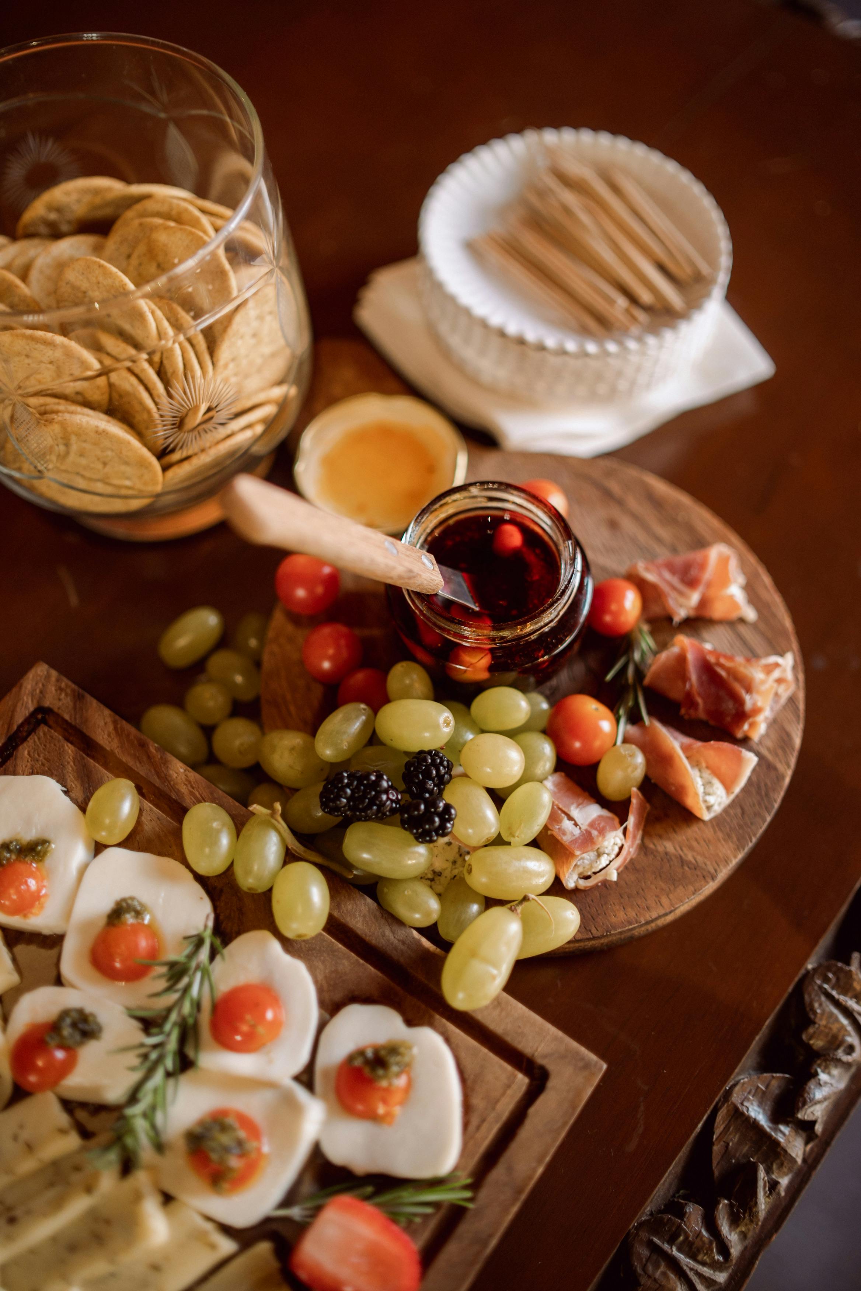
Question: To grasp the white ceramic bowl at (511,319), what opening width is needed?
a: 5.7 cm
b: 11.9 cm
c: 2.7 cm
Answer: b

Question: Looking at this picture, how long is the prosciutto slice at (723,686)?
a: 20.7 cm
b: 4.8 cm
c: 10.0 cm
Answer: b

Question: How wide is the prosciutto slice at (723,686) where the fingers would close on it?
a: 4.3 cm
b: 2.4 cm
Answer: b

Question: To pick up the glass jar at (504,586), how wide is it across?
a: 3.6 cm
b: 6.6 cm
Answer: b

